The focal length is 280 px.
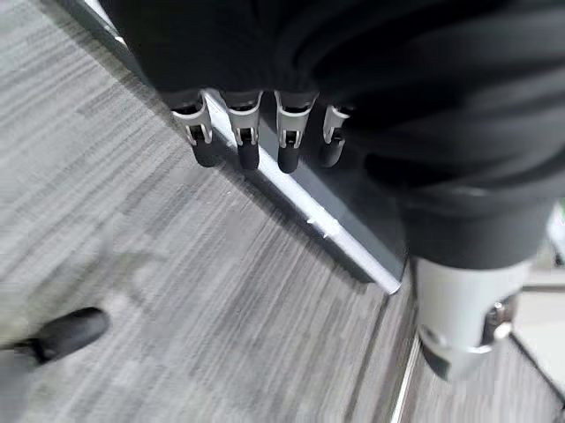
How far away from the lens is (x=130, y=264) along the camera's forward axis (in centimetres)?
58.1

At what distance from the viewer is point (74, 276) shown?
53.0cm

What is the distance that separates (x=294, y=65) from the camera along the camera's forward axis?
6.7cm

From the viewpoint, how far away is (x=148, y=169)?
2.071ft

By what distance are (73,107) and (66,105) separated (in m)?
0.012

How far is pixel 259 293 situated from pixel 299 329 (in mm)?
162

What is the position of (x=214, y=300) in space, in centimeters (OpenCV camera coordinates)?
(-17.5, 17.4, 65.9)

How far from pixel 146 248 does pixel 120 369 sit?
24.0 centimetres

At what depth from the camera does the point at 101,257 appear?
55.7 centimetres

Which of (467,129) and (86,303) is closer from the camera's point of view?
(467,129)

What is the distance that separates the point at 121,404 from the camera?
53.3 cm

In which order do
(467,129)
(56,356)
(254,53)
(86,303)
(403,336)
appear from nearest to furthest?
(467,129) → (254,53) → (56,356) → (86,303) → (403,336)

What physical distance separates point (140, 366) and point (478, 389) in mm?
1333

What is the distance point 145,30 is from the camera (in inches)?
2.48

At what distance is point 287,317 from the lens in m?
0.756

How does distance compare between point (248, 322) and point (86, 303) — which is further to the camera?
point (248, 322)

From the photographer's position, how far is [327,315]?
0.832 metres

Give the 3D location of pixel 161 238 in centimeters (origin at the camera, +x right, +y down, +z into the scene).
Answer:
(-28.4, 2.5, 61.9)

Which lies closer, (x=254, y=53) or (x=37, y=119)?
(x=254, y=53)

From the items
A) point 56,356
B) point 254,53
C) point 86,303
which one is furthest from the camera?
point 86,303

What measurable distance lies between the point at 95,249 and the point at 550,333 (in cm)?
164.0

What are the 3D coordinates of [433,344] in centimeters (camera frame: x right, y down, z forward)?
(3.1, 2.5, 6.0)

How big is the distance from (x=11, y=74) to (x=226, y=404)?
2.663 feet
